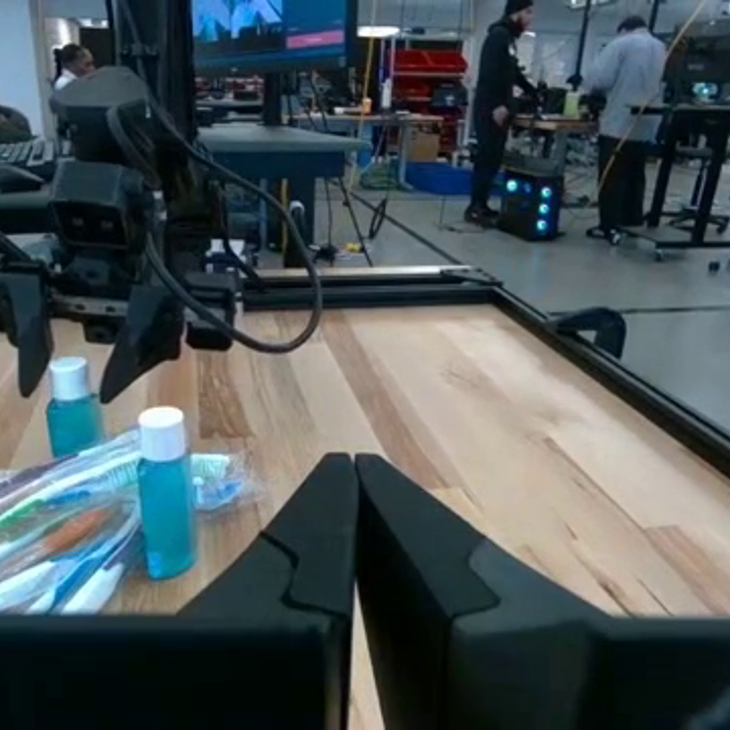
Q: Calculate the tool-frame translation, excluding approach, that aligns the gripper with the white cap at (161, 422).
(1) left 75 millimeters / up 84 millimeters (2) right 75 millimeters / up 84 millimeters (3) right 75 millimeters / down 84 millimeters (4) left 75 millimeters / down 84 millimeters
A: 4
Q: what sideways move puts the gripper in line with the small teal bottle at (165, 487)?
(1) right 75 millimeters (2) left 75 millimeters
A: 2
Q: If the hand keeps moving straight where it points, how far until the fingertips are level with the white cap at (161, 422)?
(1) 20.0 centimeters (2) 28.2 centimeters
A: 1
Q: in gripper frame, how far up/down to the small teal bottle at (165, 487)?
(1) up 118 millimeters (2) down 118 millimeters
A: 2
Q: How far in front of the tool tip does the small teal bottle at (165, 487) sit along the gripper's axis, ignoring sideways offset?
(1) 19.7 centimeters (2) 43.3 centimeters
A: 1
